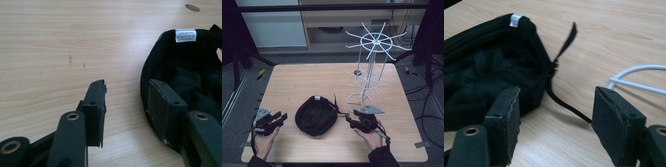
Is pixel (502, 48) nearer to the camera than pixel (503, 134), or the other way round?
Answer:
pixel (503, 134)
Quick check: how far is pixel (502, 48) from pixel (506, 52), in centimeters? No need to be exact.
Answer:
1
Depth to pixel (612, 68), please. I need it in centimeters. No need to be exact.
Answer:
26
